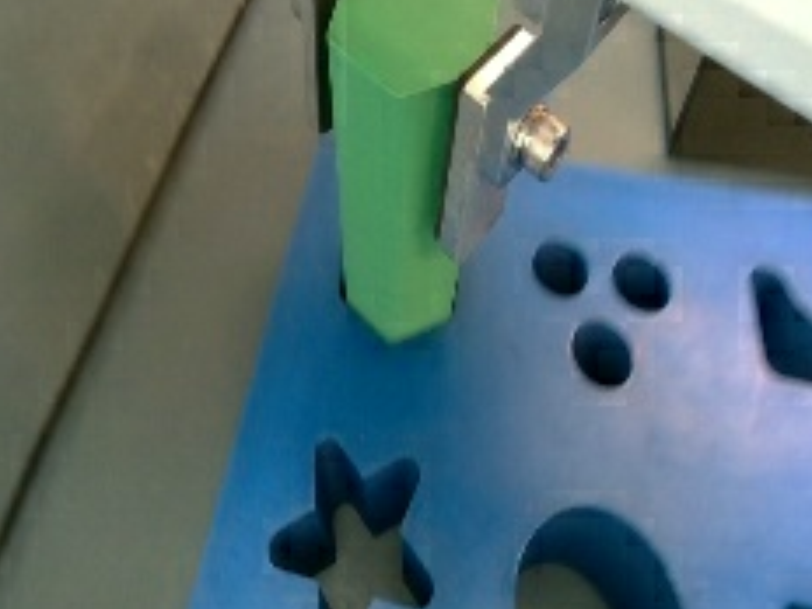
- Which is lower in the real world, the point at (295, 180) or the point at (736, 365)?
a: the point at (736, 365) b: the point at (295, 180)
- b: the point at (295, 180)
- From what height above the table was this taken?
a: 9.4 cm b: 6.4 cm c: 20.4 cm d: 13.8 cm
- c: 20.4 cm
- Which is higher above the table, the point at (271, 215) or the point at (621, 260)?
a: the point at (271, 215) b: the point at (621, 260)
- b: the point at (621, 260)
